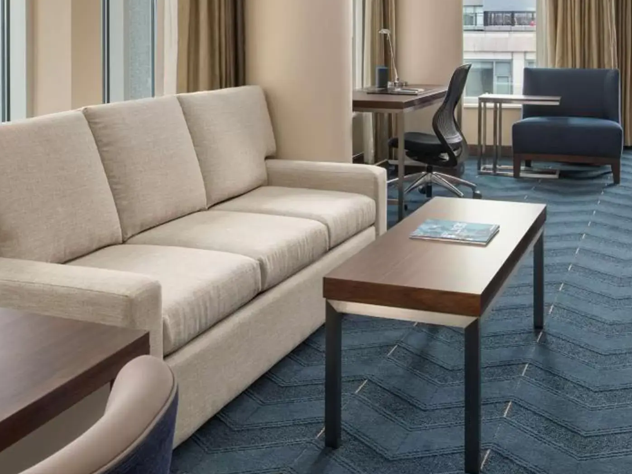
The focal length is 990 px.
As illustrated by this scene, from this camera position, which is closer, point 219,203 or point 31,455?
point 31,455

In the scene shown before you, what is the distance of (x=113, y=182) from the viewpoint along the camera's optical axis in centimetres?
359

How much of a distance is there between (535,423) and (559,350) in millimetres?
721

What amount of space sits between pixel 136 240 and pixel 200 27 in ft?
5.71

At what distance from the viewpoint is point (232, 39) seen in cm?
519

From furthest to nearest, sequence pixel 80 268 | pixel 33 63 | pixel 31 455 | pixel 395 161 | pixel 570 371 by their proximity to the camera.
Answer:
pixel 395 161, pixel 33 63, pixel 570 371, pixel 80 268, pixel 31 455

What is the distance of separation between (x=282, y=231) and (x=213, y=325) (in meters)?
0.79

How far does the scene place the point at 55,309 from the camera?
261 cm

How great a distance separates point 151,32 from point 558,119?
3787mm

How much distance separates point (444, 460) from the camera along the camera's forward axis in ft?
9.09

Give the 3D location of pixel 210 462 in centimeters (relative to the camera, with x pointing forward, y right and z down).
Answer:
(274, -29, 61)

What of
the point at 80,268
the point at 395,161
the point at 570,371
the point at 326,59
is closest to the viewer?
the point at 80,268

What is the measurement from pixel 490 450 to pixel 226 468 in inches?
29.3

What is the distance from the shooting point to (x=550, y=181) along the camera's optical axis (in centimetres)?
772

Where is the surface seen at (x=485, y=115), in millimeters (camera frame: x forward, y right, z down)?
(9387, 1590, -1146)

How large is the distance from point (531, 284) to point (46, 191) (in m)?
2.39

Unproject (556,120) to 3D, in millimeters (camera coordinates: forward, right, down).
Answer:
(7733, 1852, -906)

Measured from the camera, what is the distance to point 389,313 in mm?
2809

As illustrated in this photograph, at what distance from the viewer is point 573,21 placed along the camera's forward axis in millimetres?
9042

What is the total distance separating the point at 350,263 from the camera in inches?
120

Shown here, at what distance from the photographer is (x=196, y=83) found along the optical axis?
5.00 metres

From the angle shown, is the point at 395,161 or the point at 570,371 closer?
the point at 570,371
